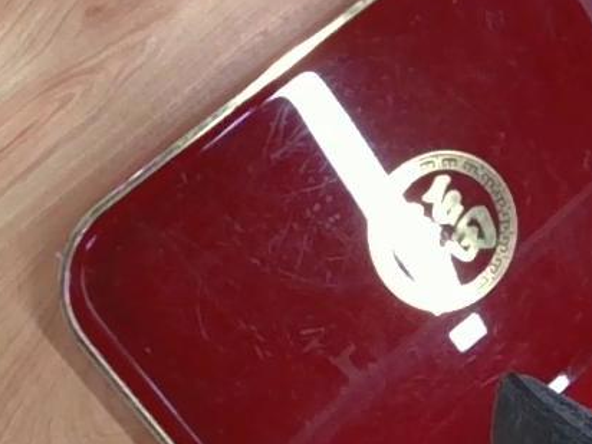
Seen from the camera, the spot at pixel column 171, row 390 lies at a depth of 30.4 cm.
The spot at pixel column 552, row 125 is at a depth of 34.0 cm.
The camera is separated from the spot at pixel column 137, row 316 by 29.9 cm.
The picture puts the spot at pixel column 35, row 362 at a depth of 29.3 cm.
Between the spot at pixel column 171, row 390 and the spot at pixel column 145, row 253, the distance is 4.6 cm.
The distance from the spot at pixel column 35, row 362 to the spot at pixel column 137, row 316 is 3.6 cm.
